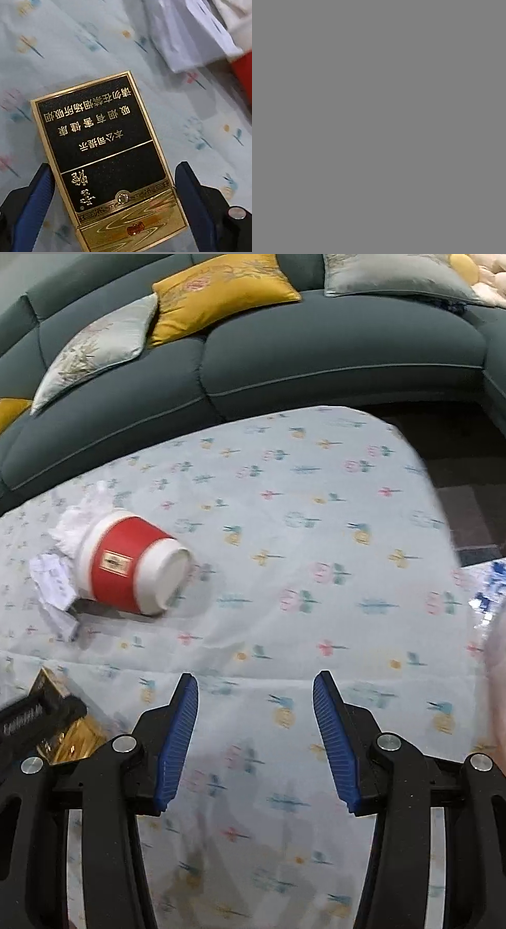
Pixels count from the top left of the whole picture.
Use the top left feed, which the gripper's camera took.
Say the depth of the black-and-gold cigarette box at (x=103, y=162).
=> 0.11 metres
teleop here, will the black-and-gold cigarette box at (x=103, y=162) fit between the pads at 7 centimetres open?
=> Yes
